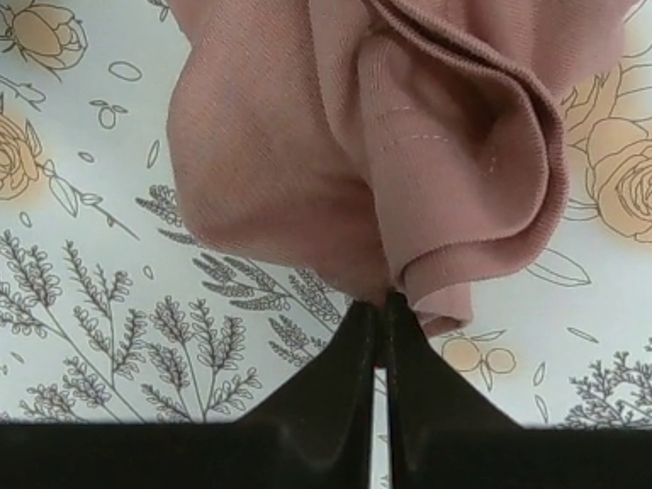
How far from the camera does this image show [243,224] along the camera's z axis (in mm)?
143

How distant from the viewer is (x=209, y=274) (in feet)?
0.623

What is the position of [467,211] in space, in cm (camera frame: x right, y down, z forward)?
(2.6, -0.6, 12.0)

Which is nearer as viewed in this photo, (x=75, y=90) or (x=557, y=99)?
(x=557, y=99)

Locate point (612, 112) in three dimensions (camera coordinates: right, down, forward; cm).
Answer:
(6.5, -3.0, 14.6)

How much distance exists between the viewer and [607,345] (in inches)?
6.77

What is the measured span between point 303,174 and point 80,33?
2.83 inches

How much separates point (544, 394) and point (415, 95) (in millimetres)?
102

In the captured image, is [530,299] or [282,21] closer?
[282,21]

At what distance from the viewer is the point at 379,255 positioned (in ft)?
0.463

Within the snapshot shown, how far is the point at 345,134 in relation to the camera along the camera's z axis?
0.132 m

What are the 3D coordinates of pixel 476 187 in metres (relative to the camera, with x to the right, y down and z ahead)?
(0.028, -0.011, 0.123)

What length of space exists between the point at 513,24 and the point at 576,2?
1.2 cm

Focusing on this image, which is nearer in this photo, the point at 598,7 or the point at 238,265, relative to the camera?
the point at 598,7

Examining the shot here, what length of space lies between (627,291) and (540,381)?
36 mm

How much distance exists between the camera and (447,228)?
4.71 inches

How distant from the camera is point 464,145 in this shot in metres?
0.126

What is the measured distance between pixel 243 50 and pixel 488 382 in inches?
4.46

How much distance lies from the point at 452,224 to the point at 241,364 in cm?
10.2

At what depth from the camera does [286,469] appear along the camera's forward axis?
4.0 centimetres

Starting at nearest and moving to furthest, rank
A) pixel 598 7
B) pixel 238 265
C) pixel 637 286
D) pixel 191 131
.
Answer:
pixel 598 7
pixel 191 131
pixel 637 286
pixel 238 265

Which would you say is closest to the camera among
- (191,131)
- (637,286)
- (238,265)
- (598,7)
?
(598,7)

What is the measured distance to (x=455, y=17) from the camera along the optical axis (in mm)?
120
